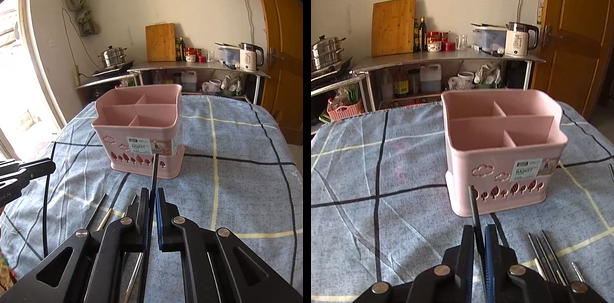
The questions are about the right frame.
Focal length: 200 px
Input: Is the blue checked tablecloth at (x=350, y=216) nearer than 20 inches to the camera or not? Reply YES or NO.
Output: YES
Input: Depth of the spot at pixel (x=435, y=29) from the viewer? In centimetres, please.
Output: 130.4 centimetres
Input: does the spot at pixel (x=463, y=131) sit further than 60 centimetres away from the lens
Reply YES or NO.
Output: NO
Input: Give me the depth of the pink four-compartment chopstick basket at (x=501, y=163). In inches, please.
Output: 8.7 inches
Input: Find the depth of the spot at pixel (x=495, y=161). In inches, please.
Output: 8.5 inches
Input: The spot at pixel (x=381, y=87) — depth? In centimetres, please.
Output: 131.2 centimetres
